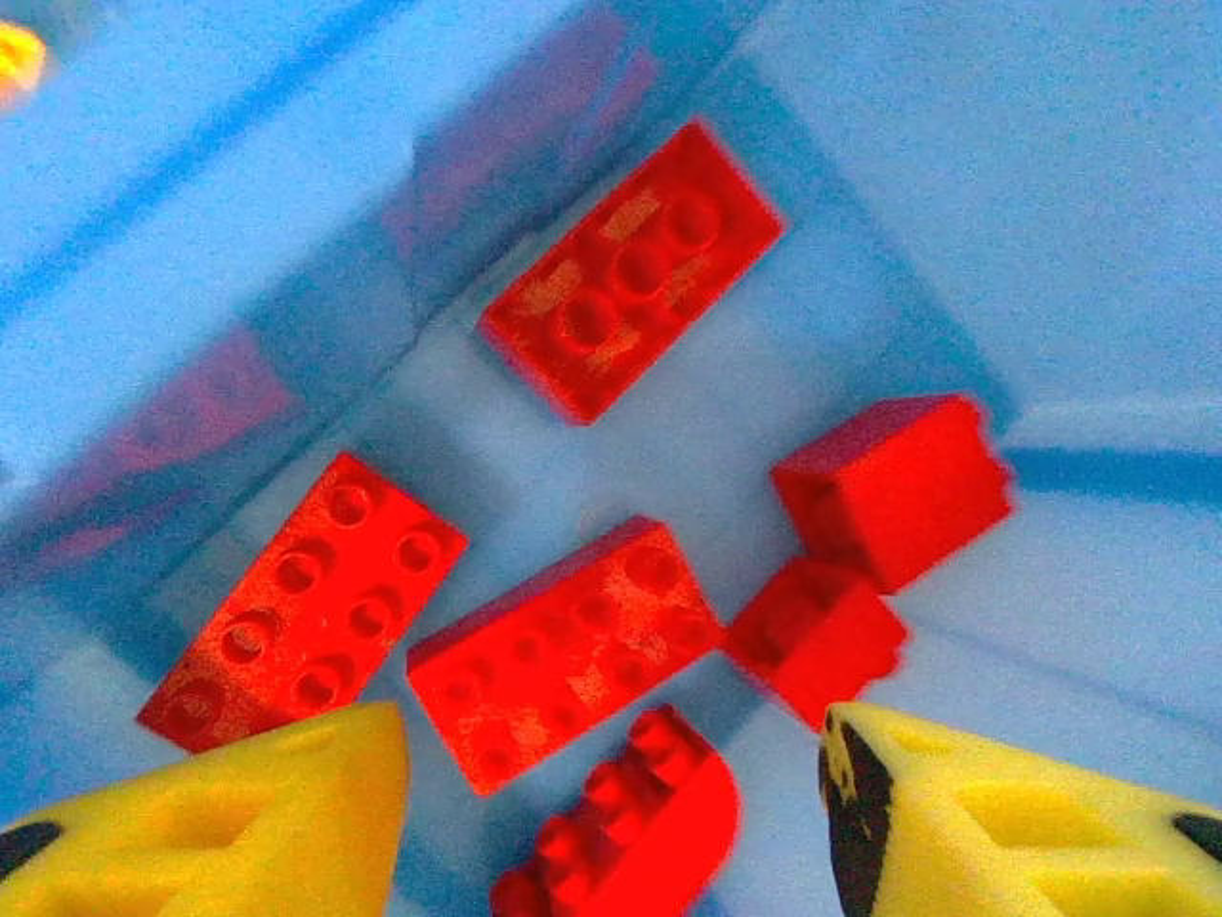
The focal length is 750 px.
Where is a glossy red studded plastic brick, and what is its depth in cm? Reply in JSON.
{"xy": [358, 558], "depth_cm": 14.8}
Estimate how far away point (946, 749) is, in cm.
7.6
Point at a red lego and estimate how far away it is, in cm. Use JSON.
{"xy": [592, 316], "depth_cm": 15.8}
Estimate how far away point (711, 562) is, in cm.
18.9
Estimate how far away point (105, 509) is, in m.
0.08
